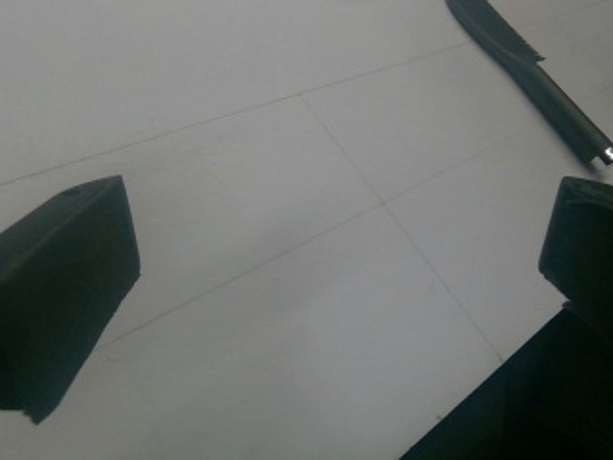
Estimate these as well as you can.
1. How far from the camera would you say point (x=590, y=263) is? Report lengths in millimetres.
73 millimetres
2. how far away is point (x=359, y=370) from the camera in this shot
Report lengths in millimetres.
195 millimetres
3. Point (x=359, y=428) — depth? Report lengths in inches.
7.2 inches
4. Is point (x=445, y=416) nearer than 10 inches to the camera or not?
Yes
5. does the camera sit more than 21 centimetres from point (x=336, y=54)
Yes
